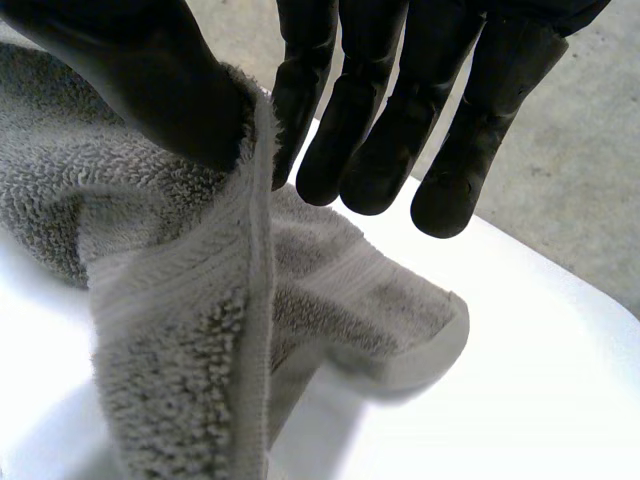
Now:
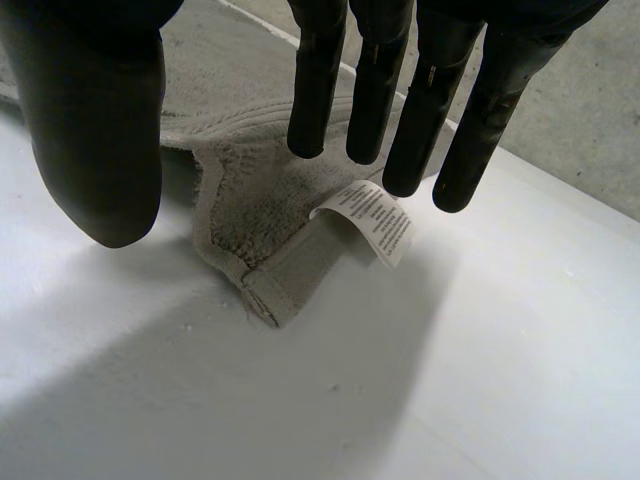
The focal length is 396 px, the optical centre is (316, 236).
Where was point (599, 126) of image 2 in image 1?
[507, 175]
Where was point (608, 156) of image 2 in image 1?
[514, 199]
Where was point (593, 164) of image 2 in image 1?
[504, 205]
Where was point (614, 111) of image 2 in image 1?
[517, 164]
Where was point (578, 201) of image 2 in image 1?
[491, 237]
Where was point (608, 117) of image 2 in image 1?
[513, 169]
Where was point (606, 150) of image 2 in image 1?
[513, 194]
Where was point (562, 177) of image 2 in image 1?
[481, 215]
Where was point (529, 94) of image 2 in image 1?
hidden
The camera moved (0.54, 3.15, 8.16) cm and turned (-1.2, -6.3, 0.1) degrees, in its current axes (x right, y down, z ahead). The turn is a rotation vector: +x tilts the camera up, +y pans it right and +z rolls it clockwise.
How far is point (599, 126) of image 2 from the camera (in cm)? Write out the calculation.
In image 1: (507, 175)
Lens distortion: small
Without the rotation = (507, 175) rotated by (1.2, 6.3, -0.1) degrees = (565, 162)
Disparity in y = 162 - 126 = 36 px
Pixels from centre = 162 - 236 = -74 px
Depth = (focal length × move down - pixels from centre × move ahead) / disparity = (396 × 3.15 - (-74) × 8.16) / 36 = (1247.4 - (-603.84)) / 36 = 1851.24 / 36 = 51.4 cm
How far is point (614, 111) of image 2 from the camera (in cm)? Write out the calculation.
In image 1: (517, 164)
Lens distortion: small
Without the rotation = (517, 164) rotated by (1.2, 6.3, -0.1) degrees = (576, 150)
Disparity in y = 150 - 111 = 39 px
Pixels from centre = 150 - 236 = -86 px
Depth = (focal length × move down - pixels from centre × move ahead) / disparity = (396 × 3.15 - (-86) × 8.16) / 39 = (1247.4 - (-701.76)) / 39 = 1949.16 / 39 = 50.0 cm
